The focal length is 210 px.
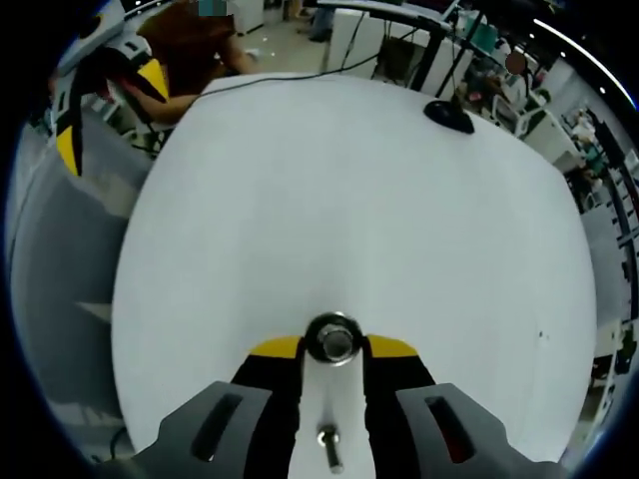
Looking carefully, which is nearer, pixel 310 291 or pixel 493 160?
pixel 310 291

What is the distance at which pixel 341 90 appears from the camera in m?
0.295

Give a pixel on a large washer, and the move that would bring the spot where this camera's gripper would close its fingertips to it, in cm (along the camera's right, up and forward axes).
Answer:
(332, 340), offset (0.0, 0.4, -0.8)

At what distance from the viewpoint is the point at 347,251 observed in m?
0.194

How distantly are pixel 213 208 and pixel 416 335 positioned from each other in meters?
0.238

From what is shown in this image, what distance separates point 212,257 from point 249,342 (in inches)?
3.35

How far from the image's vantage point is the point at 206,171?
0.213m

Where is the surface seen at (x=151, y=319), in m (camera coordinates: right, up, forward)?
(-0.176, -0.076, 0.149)

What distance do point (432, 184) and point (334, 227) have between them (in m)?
0.143

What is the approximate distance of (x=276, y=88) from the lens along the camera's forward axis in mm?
285

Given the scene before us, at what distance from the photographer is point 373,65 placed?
132.2 cm

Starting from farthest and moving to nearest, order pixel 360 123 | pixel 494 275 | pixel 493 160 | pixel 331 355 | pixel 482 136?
pixel 482 136 > pixel 493 160 > pixel 360 123 > pixel 494 275 > pixel 331 355

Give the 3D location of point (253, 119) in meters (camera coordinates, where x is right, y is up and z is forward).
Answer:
(-0.104, 0.177, 0.250)

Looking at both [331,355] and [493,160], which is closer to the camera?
[331,355]

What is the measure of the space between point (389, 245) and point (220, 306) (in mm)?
168

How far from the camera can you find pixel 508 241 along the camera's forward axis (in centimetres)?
22.2

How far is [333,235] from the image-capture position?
0.199m

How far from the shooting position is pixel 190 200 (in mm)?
198
